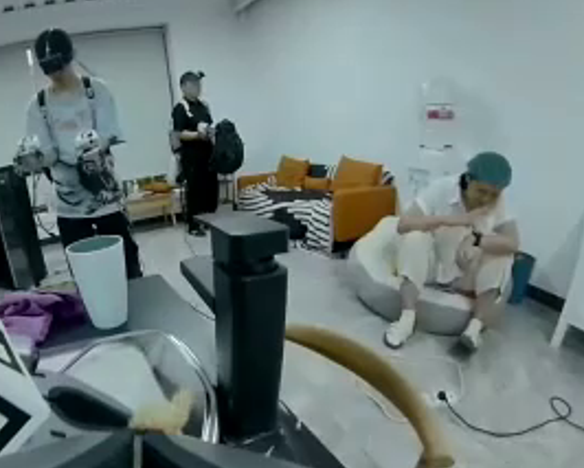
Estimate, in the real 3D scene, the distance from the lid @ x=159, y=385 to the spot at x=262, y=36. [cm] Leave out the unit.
445.4
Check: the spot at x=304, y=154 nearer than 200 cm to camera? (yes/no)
no
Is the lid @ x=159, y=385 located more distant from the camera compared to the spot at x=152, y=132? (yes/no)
no
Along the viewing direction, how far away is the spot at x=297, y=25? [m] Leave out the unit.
3.498
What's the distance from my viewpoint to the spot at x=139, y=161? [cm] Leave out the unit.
393.5
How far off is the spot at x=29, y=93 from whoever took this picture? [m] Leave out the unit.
2.956
